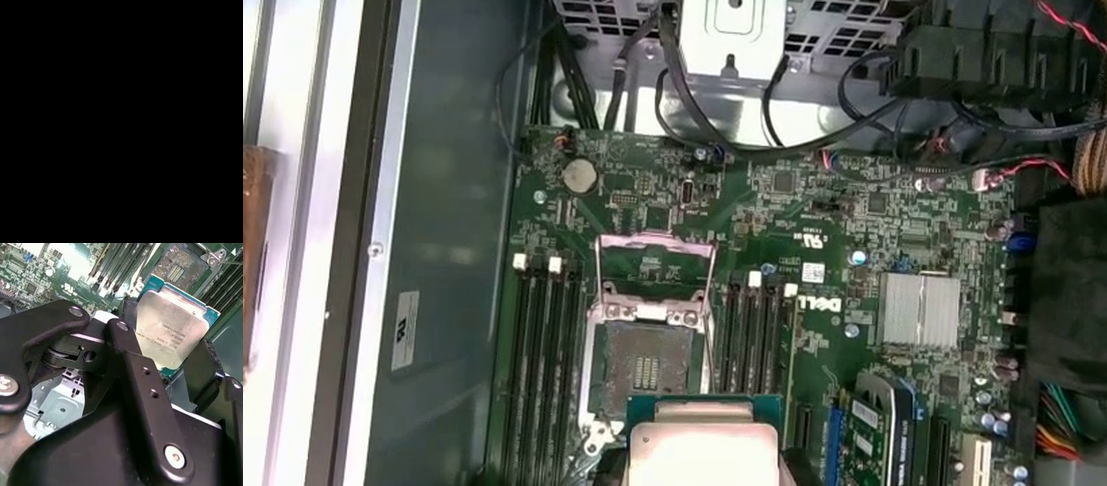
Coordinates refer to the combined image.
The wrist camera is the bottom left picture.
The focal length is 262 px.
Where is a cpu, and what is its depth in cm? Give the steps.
Position in the image: (172, 335)
Endpoints: (136, 309), (196, 345)
Apparent size = √((196 − 136)² + (345 − 309)²) = 70 px
Physical size ≈ 4.2 cm
Depth = focal length × physical size ÷ apparent size = 262 × 4.2 ÷ 70 = 15.7 cm
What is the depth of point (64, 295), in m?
0.318
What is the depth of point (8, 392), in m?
0.063
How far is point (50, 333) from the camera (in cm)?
9.1
